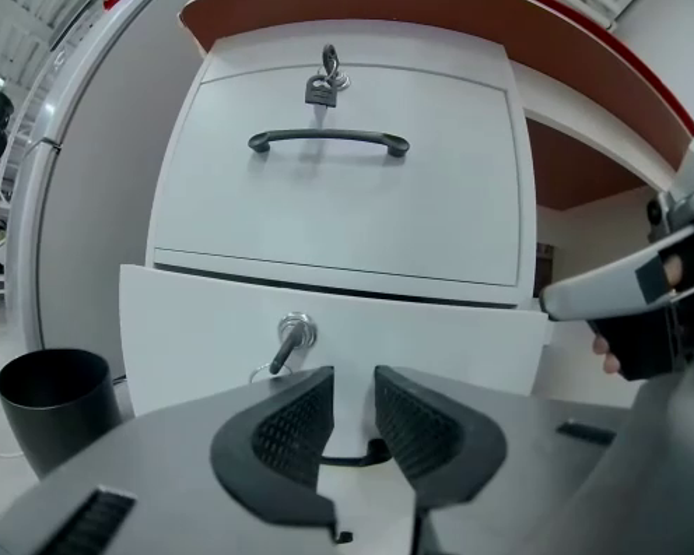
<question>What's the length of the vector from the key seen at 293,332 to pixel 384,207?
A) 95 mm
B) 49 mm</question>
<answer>A) 95 mm</answer>
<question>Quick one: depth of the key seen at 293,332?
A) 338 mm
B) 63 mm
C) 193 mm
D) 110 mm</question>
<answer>D) 110 mm</answer>
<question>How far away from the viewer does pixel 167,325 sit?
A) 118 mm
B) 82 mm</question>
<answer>A) 118 mm</answer>
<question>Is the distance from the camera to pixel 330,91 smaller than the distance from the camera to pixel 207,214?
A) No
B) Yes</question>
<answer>B) Yes</answer>
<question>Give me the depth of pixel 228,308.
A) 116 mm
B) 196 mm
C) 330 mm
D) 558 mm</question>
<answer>A) 116 mm</answer>
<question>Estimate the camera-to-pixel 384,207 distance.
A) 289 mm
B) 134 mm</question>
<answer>B) 134 mm</answer>
